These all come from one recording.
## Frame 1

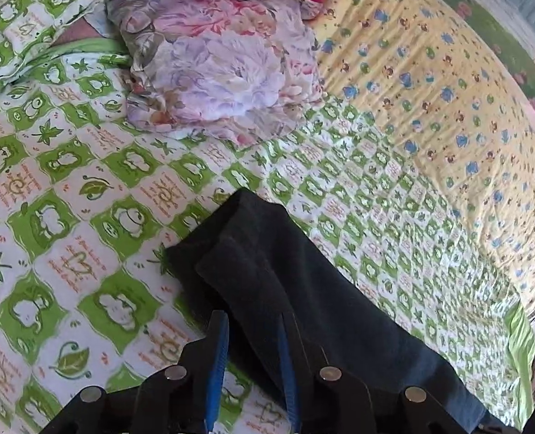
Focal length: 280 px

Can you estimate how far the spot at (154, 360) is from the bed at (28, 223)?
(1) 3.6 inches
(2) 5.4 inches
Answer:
2
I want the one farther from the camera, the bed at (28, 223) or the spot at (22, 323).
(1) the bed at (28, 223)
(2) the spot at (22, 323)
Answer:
1
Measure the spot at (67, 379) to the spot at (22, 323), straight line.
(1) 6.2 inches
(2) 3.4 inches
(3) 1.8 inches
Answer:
3
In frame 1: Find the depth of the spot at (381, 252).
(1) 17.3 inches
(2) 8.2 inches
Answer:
1
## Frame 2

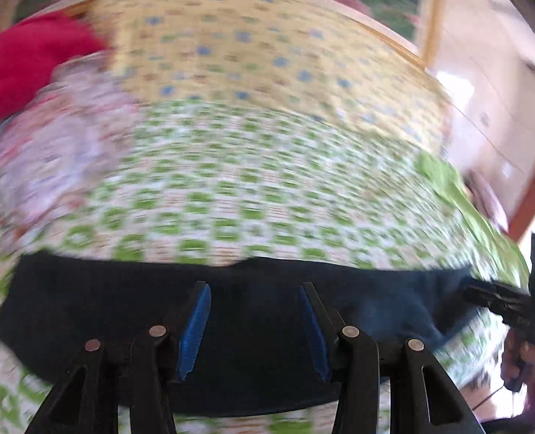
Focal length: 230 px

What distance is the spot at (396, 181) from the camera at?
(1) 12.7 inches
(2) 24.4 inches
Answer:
2
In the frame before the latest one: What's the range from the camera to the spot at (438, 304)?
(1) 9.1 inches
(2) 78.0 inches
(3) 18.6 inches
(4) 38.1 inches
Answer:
3
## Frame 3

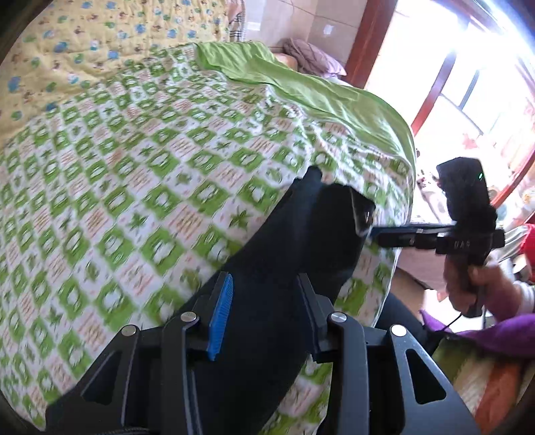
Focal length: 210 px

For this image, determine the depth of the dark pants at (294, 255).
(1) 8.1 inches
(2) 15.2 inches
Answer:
1
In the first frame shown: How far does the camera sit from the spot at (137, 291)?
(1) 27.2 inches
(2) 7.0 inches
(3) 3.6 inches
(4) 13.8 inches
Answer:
2
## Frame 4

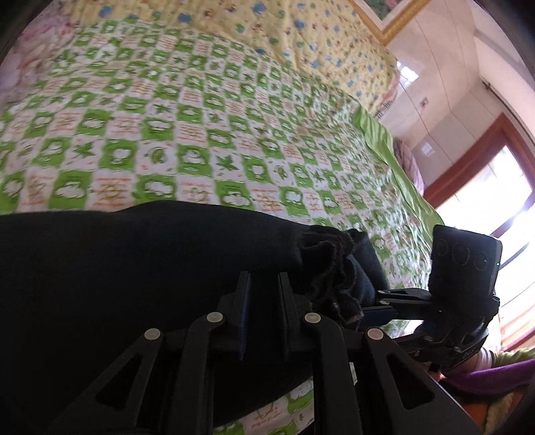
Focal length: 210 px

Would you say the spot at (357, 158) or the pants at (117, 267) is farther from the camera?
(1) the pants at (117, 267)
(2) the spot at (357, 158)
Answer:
2
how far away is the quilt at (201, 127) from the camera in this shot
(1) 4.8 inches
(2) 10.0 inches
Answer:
2
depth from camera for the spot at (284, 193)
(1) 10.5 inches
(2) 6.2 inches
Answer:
1
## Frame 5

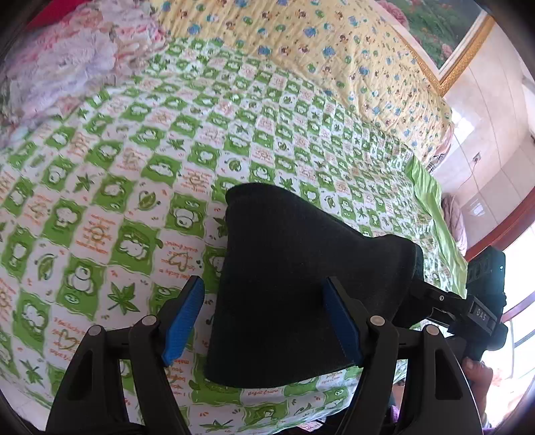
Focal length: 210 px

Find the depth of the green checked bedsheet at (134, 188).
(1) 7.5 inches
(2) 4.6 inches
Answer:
1
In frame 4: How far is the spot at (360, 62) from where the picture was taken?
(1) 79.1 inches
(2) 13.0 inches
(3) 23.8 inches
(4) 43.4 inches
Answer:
3
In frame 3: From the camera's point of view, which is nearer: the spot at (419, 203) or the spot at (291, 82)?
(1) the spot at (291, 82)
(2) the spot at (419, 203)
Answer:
1
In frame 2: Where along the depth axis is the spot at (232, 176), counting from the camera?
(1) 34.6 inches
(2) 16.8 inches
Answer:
2
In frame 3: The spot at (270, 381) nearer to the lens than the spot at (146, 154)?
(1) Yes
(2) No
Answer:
1
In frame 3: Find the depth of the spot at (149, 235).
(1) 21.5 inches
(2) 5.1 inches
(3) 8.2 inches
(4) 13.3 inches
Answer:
3
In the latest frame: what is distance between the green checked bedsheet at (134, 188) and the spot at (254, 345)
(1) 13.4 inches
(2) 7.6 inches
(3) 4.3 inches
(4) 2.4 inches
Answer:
2
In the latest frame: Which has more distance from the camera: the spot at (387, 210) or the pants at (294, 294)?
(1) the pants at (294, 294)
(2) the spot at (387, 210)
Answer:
2
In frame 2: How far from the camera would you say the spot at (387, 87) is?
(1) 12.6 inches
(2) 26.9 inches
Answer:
2
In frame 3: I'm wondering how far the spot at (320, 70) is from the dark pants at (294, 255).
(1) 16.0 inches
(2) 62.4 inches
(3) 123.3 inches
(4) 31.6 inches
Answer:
2
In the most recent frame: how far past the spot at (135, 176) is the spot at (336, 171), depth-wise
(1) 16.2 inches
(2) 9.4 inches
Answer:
2
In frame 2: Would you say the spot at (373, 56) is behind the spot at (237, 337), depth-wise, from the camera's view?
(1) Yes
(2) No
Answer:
1
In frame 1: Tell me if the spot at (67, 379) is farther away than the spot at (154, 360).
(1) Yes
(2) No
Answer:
2
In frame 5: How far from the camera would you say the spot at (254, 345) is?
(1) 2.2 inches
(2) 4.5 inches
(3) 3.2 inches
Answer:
2
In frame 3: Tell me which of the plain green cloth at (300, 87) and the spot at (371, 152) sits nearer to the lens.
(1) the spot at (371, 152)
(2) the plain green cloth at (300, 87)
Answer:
1
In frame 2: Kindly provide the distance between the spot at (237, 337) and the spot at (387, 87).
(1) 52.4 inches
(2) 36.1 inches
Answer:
2
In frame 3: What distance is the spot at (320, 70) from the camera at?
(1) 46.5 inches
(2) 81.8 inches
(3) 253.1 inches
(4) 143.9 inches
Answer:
1
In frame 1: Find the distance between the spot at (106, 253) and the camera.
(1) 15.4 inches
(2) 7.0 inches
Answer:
2
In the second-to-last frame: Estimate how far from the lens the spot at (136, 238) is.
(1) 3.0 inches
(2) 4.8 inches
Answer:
2
